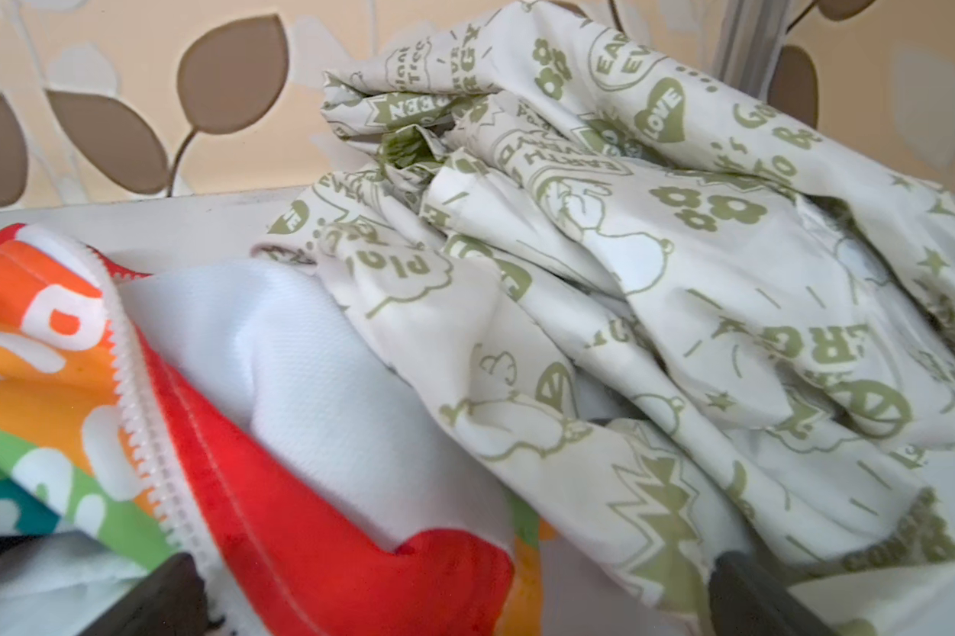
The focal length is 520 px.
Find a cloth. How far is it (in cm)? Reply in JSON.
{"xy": [601, 220], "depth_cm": 16.6}
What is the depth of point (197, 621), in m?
0.097
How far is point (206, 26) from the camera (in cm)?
40.8
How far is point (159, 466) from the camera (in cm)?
12.2
